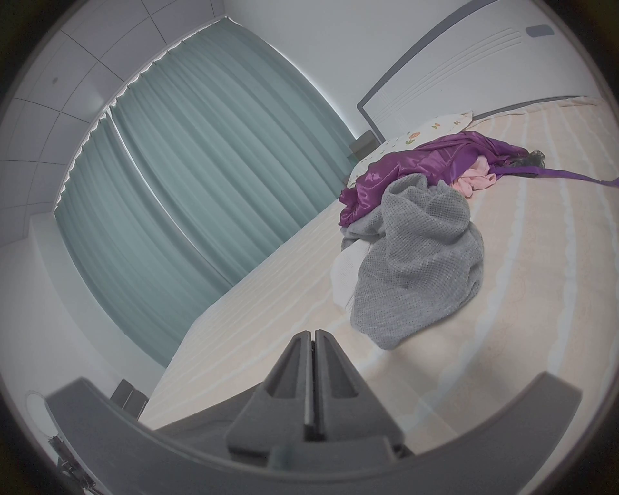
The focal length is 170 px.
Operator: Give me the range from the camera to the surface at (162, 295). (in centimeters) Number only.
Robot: 123.5
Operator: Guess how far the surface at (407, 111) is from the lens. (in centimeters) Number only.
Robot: 69.8
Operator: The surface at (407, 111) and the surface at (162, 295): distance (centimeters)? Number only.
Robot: 237.8
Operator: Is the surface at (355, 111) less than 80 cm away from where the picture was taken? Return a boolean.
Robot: False
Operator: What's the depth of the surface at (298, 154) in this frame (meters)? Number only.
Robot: 1.263
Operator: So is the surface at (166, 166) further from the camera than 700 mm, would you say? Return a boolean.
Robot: True
